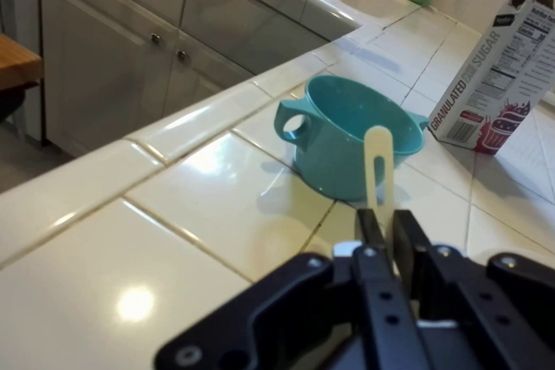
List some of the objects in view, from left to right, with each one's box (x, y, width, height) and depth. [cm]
1. white cabinet: [43, 0, 134, 156]; 98.4 cm
2. white cabinet: [164, 32, 89, 83]; 91.5 cm
3. teal bowl with handles: [274, 75, 154, 126]; 25.4 cm

